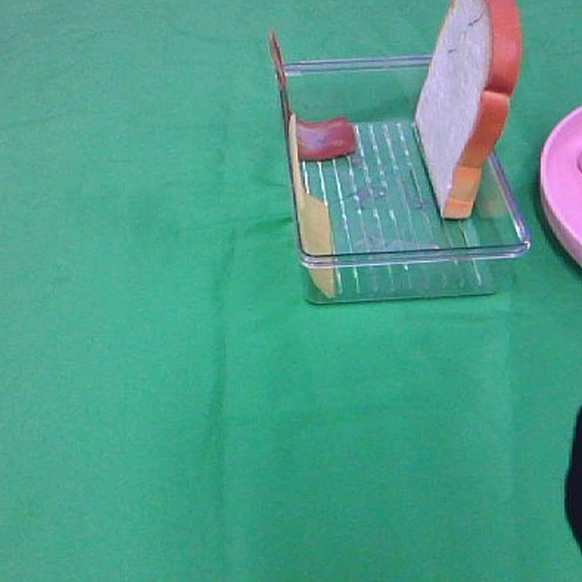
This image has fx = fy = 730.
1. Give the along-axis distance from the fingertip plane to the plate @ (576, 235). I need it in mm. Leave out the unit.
318
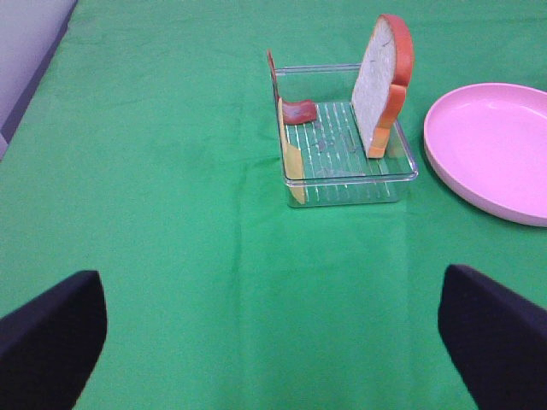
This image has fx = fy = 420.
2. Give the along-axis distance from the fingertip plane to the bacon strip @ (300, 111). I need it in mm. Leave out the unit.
425
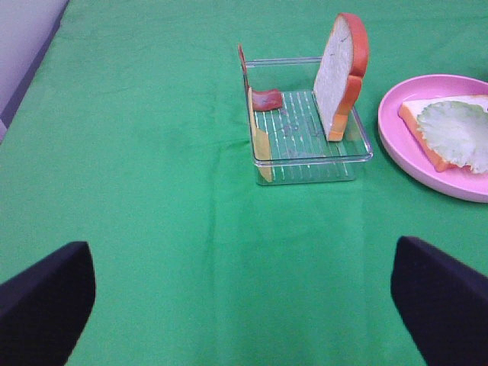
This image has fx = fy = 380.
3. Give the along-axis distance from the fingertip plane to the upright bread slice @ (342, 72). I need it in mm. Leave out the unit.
338
